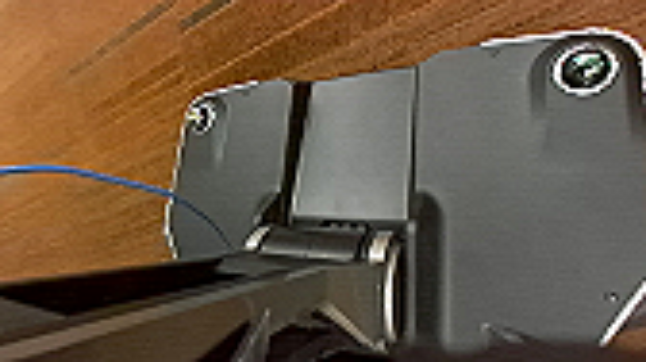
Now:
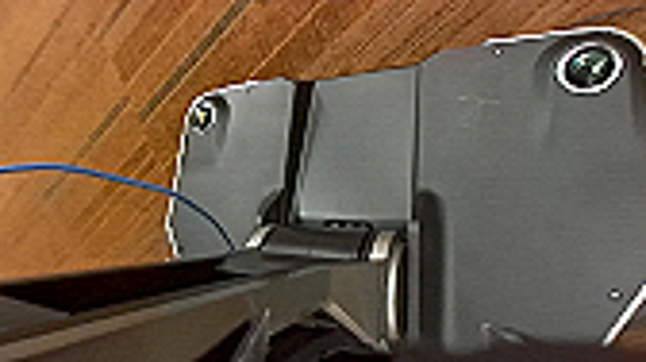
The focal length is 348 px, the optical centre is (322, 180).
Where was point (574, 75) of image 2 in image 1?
moved
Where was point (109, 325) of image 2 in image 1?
on the gripper
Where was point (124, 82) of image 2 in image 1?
out of view
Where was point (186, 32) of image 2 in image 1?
out of view
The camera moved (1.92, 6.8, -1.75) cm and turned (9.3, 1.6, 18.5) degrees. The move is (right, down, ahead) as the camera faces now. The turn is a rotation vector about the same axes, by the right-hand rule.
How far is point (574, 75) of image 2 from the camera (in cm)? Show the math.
In image 1: it moved, so can't triangulate
Depth by eye ≈ 36.7 cm
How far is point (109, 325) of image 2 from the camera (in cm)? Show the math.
In image 1: it moves with the camera, so can't triangulate
Depth by eye ≈ 12.7 cm
